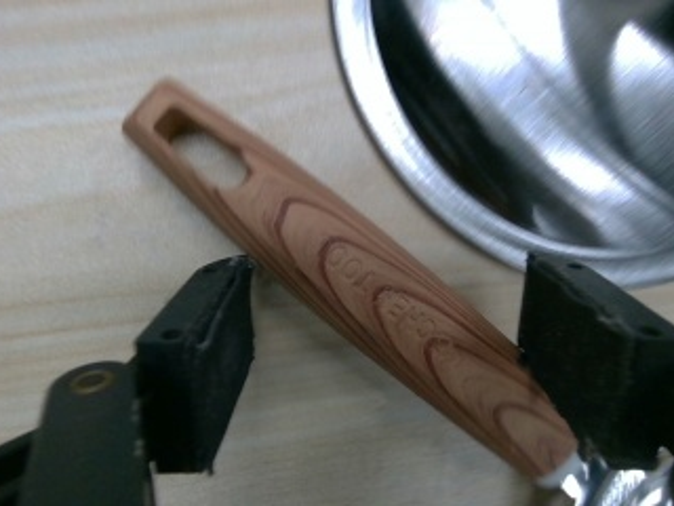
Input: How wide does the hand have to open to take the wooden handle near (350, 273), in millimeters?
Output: Roughly 22mm.
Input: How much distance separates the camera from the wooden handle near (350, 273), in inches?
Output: Roughly 3.9in.
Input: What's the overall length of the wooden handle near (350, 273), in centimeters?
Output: Roughly 11.5cm.
